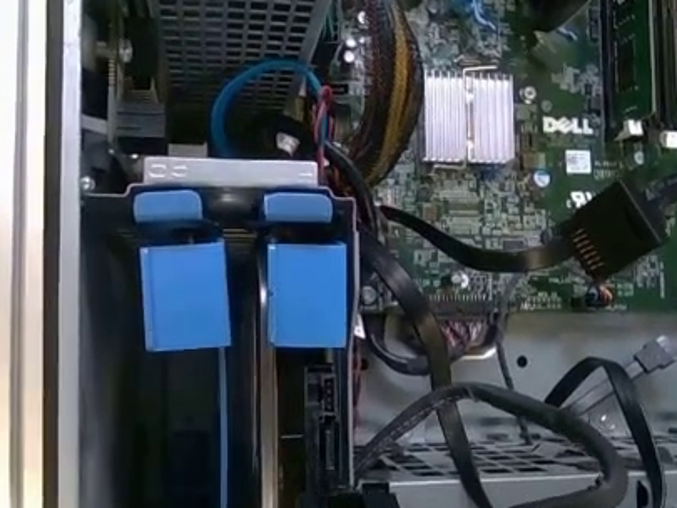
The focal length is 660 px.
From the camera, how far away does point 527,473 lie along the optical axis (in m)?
0.238

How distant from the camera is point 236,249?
17.5cm

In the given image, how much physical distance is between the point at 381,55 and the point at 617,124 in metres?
0.150

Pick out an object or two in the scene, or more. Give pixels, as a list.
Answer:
- black disk wire connector (316, 411)

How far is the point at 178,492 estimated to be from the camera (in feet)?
0.918

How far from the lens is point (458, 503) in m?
0.225

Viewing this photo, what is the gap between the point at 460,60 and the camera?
33.3 cm

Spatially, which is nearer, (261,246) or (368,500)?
(368,500)

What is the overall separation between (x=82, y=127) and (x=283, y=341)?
7.1 centimetres

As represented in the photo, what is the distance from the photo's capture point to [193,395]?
0.293 meters

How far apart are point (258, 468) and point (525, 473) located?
0.373 ft

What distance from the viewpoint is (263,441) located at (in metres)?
0.169

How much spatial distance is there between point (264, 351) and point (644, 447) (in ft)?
0.514

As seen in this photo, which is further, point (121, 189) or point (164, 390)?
point (164, 390)

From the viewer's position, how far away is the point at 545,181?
32.5 cm

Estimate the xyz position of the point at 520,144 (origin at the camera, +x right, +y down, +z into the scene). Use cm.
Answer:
(8.8, -5.2, 33.3)

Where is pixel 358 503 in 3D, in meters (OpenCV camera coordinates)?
(0.005, 0.057, 0.147)
